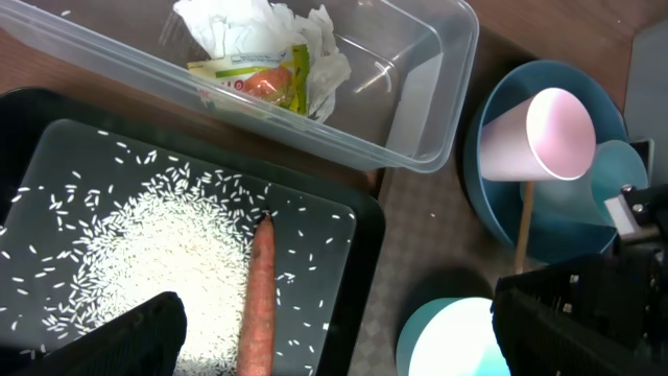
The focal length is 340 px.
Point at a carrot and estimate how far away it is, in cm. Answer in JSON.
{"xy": [256, 303], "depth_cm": 25.6}
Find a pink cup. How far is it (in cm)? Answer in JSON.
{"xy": [538, 136], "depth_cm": 27.2}
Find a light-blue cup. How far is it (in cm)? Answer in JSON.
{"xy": [621, 171], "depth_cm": 31.3}
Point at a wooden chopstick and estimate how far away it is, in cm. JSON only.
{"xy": [524, 226], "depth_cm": 30.1}
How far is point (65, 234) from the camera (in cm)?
23.8
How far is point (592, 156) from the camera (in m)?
0.29
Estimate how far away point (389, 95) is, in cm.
32.6
